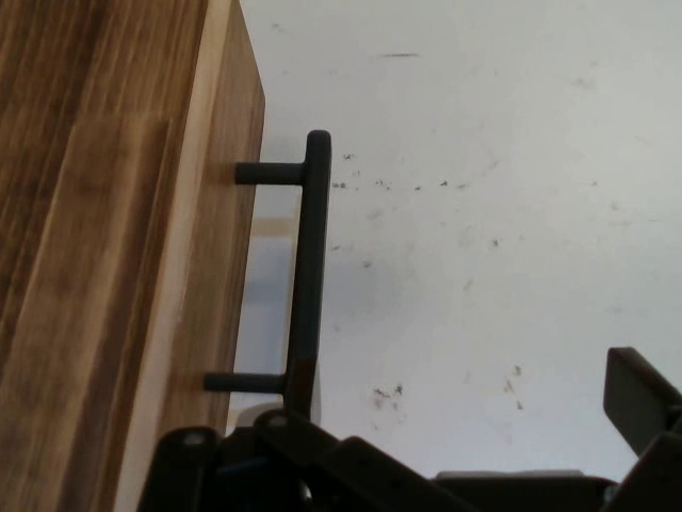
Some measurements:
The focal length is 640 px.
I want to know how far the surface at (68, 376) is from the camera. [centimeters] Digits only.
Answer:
25.8
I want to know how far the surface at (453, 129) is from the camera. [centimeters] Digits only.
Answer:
46.6
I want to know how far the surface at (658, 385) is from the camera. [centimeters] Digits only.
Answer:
14.5
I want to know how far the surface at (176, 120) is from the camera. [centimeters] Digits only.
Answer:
31.7
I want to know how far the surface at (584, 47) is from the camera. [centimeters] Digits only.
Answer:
48.9
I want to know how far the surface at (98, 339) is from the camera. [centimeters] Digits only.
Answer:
26.5
